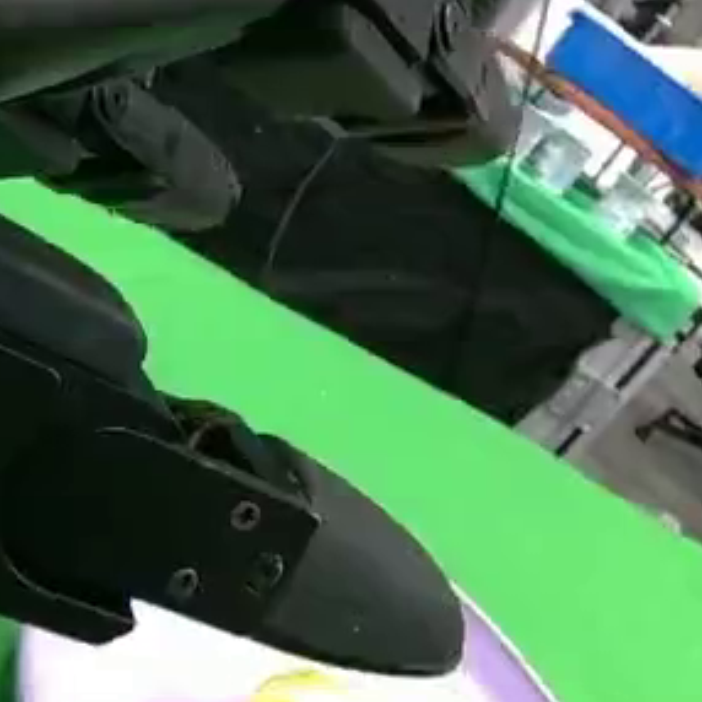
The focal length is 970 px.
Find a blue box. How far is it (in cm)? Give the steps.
Location: (678, 121)
Endpoints: (626, 122), (664, 71)
Size in pixels = √((664 - 626)² + (122 - 71)²) = 64 px
Real size ≈ 7.0 cm
Depth = focal length · real size / size in pixels = 970 · 7.0 / 64 = 106.1 cm
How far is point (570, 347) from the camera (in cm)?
106.4
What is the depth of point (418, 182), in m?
0.980
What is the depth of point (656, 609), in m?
0.513
